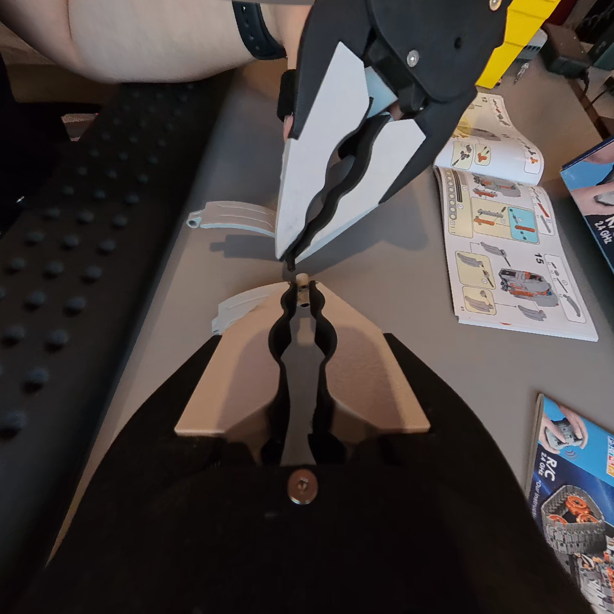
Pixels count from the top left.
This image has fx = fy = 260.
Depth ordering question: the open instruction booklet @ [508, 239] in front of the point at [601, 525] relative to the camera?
no
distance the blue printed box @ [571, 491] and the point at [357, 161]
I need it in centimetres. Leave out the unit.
24.4
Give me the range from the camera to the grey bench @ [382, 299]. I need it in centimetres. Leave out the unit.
20.9
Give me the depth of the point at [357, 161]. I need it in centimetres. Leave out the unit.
14.7
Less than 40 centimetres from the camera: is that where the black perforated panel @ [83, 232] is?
yes
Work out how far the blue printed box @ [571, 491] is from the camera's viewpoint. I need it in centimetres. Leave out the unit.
16.3
